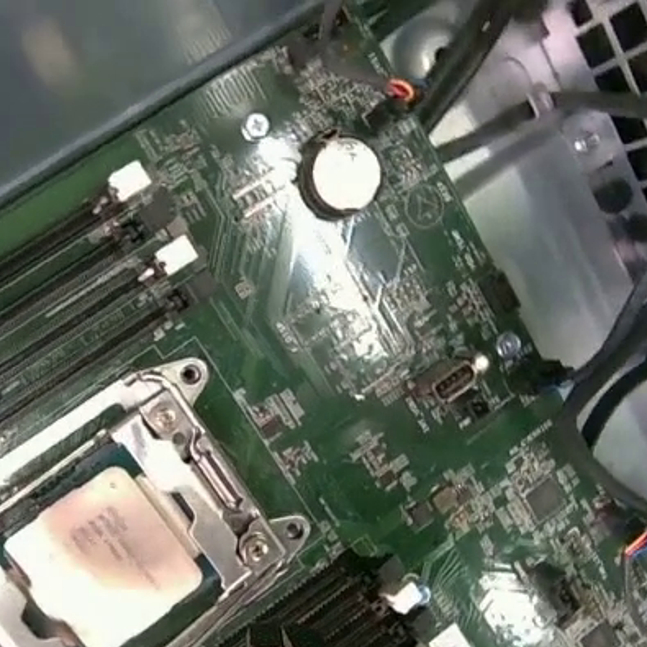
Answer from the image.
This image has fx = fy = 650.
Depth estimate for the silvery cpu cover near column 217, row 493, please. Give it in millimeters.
182 mm
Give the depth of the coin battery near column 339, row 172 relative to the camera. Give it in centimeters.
17.8 cm
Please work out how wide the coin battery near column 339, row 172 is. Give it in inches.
0.9 in
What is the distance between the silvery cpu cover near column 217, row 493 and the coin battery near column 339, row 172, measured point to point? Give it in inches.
3.7 in
